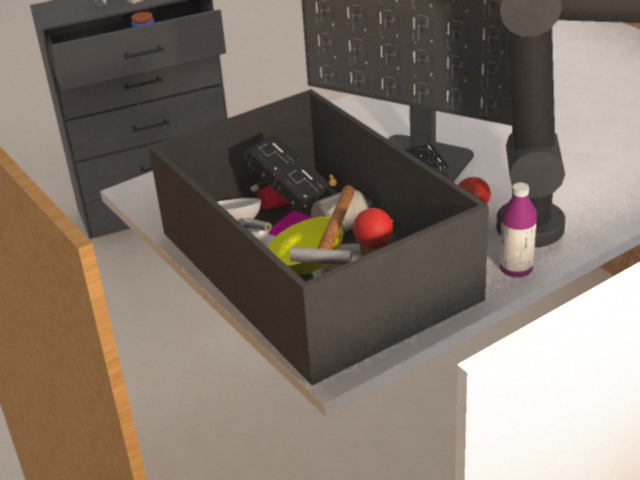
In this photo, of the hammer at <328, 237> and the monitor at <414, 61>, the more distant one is the monitor.
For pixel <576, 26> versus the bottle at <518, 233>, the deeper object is pixel <576, 26>.
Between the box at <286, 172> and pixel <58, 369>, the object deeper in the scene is the box at <286, 172>.
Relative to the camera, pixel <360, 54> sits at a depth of 7.8 ft.
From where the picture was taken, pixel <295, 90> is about 15.4 ft away.
